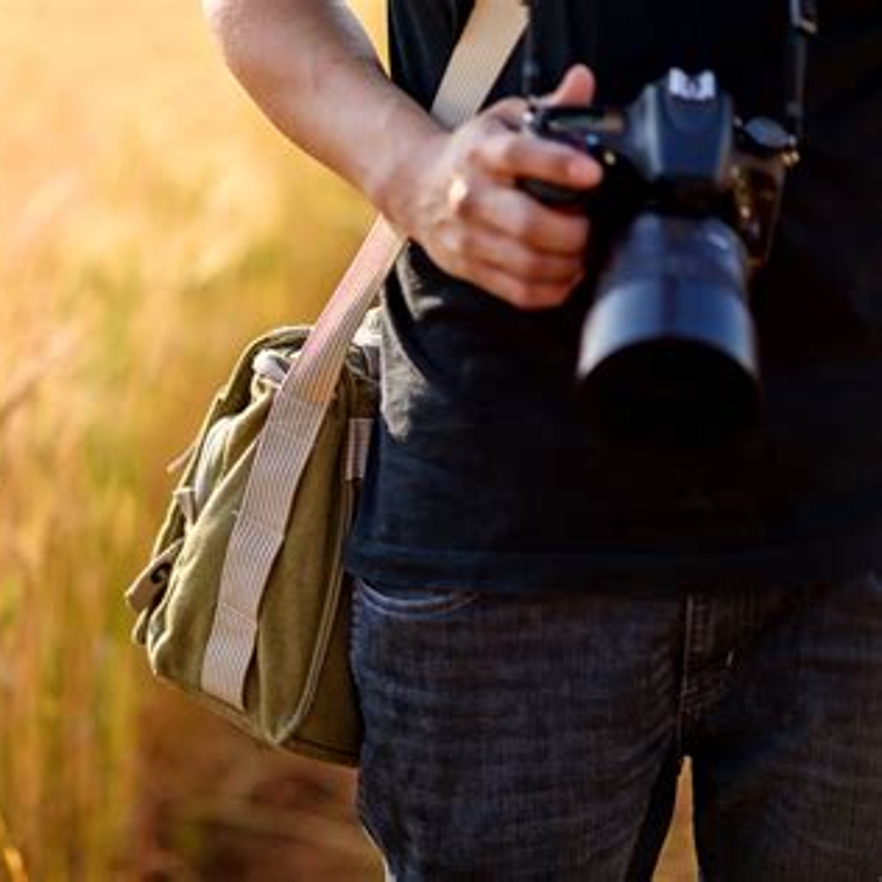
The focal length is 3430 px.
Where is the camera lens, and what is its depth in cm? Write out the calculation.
Location: (671, 333)
Edge pixels: (671, 436), (674, 216)
Span in pixels = sqrt((674 - 671)^2 + (436 - 216)^2) = 220 px
True span: about 11.0 cm
Depth = focal length * true span / span in pixels = 3430 * 11.0 / 220 = 171.5 cm
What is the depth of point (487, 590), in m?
1.927
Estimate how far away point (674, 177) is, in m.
1.742
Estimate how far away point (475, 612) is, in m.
1.940
